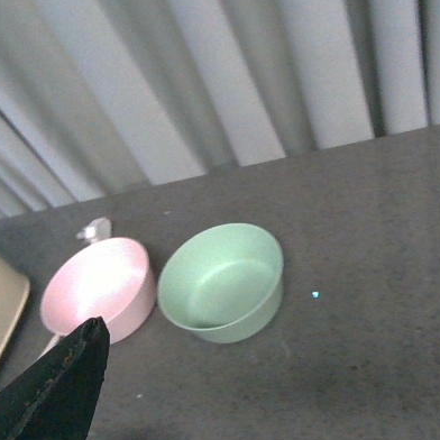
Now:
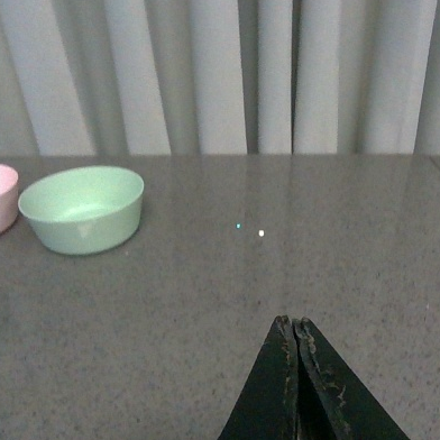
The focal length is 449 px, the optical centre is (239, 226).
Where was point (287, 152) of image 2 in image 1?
[423, 125]
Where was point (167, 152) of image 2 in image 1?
[281, 154]
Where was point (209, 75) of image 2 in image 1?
[315, 66]
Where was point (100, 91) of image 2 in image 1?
[193, 106]
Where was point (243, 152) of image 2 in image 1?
[368, 137]
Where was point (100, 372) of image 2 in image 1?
out of view
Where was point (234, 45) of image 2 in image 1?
[340, 24]
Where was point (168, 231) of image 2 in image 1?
[317, 290]
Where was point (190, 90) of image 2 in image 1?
[293, 82]
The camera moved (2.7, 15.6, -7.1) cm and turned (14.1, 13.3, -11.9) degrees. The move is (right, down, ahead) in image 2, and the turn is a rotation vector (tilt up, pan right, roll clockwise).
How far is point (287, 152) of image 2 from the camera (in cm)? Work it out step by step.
Match in image 1: (423, 125)
Lens distortion: small
Without the rotation = (423, 125) rotated by (-14.1, -13.3, 11.9) degrees = (313, 266)
Parallax in y = 266 - 152 = 114 px
Pixels from centre = 266 - 226 = 40 px
Depth = (focal length * move down - pixels from centre * move ahead) / parallax = (449 * 15.6 - 40 * (-7.1)) / 114 = (7004.4 - (-284)) / 114 = 7288.4 / 114 = 63.9 cm
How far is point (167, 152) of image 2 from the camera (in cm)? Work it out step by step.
Match in image 1: (281, 154)
Lens distortion: small
Without the rotation = (281, 154) rotated by (-14.1, -13.3, 11.9) degrees = (179, 264)
Parallax in y = 264 - 152 = 112 px
Pixels from centre = 264 - 226 = 38 px
Depth = (focal length * move down - pixels from centre * move ahead) / parallax = (449 * 15.6 - 38 * (-7.1)) / 112 = (7004.4 - (-269.8)) / 112 = 7274.2 / 112 = 64.9 cm
